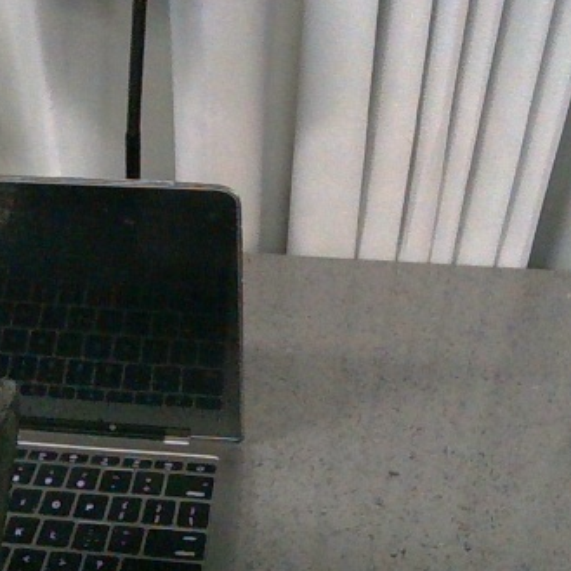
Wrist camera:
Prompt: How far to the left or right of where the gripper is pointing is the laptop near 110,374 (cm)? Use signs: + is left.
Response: 7.9

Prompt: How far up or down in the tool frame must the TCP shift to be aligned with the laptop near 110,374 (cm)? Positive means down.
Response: 18.1

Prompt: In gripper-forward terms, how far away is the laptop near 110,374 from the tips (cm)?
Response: 21.9

